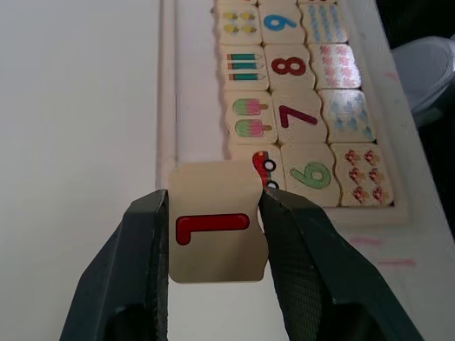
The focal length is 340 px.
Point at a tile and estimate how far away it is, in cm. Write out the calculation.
Position in the image: (361, 172)
Opposite edges: (357, 144), (368, 205)
Span in pixels = √((368 − 357)² + (205 − 144)²) = 62 px
Physical span ≈ 3.5 cm
Distance = focal length × physical span / span in pixels = 340 × 3.5 / 62 = 19.2 cm
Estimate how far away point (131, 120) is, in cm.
20.5
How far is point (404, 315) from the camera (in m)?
0.057
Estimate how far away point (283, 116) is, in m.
0.199
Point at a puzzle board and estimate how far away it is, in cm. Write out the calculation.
Position in the image: (293, 98)
Opposite edges: (160, 93), (375, 93)
Span in pixels = 375 − 160 = 215 px
Physical span ≈ 13.2 cm
Distance = focal length × physical span / span in pixels = 340 × 13.2 / 215 = 20.9 cm
